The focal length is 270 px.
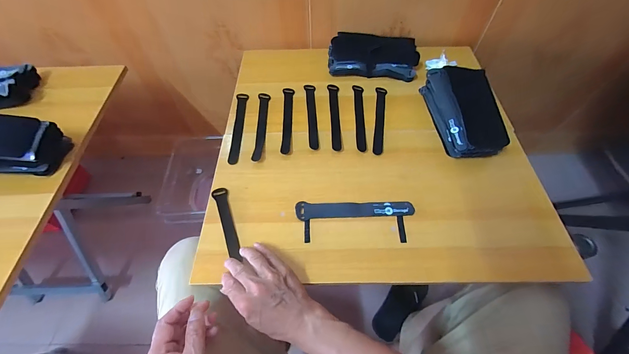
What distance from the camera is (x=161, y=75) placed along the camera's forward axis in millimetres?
839

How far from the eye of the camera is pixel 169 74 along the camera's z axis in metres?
0.832

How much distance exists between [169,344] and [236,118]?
1.378ft

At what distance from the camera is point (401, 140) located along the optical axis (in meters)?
0.551

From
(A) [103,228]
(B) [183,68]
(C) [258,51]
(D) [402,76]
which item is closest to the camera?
(D) [402,76]

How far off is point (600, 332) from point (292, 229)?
1008 mm

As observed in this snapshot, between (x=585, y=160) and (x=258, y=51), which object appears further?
(x=585, y=160)

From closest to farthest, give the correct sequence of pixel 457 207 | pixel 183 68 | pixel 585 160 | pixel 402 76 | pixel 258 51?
pixel 457 207 < pixel 402 76 < pixel 258 51 < pixel 183 68 < pixel 585 160

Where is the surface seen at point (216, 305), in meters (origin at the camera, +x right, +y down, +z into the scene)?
(-0.149, 0.195, 0.414)

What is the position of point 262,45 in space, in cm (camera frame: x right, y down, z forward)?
(-13.9, -35.5, 73.5)

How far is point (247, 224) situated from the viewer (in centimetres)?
45.6

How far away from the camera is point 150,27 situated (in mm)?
710

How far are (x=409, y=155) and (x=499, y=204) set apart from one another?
19.7 cm

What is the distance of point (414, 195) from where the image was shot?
1.573 ft

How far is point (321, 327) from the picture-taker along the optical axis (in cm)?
34.6

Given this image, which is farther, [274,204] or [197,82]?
[197,82]

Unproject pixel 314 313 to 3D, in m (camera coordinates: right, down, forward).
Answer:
(0.000, 0.177, 0.355)

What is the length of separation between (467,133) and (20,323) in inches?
53.82

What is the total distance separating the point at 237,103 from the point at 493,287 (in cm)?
59.7

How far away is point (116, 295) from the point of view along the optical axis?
0.899 m

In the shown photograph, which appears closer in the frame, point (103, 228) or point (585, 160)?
point (103, 228)

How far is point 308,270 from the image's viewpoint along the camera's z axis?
0.416 m

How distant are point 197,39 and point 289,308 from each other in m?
0.704
